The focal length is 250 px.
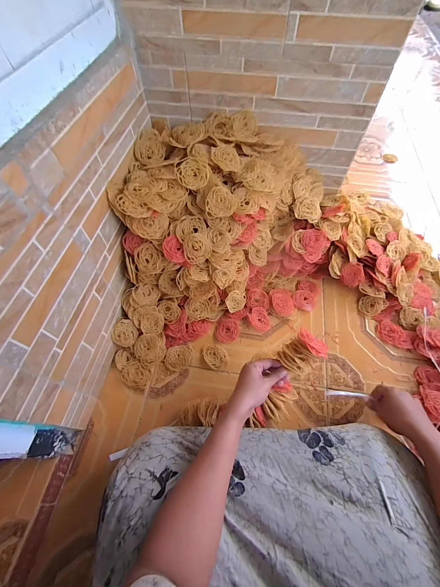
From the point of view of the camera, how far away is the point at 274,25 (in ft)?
1.525

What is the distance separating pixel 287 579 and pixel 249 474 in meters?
0.120

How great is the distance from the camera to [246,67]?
52.2cm

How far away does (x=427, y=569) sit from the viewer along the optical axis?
11.98 inches

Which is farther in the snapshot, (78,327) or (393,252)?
(393,252)

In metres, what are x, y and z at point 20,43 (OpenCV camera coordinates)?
(-0.236, -0.296, 0.313)

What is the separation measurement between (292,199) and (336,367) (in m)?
0.424

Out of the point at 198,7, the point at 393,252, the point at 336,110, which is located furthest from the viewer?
the point at 393,252

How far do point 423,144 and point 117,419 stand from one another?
1.540m

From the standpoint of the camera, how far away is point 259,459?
0.424 metres

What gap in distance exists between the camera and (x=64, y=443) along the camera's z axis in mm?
489

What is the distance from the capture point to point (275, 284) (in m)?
0.686

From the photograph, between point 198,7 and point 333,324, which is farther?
point 333,324

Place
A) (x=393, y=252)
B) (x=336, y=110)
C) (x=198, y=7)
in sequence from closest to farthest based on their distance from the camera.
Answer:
(x=198, y=7), (x=336, y=110), (x=393, y=252)

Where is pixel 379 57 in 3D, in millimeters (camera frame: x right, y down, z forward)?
(296, -435, 473)

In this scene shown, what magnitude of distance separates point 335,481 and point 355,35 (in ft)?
2.498

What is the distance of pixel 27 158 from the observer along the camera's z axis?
31.5 cm

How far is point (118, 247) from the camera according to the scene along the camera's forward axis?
55.5cm

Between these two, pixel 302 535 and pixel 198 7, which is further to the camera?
pixel 198 7

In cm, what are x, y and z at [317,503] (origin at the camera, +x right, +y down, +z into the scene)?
(14.4, 30.9, 36.0)

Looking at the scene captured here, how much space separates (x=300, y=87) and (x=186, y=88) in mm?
245

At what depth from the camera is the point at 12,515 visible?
43.0cm

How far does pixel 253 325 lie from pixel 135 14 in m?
0.659
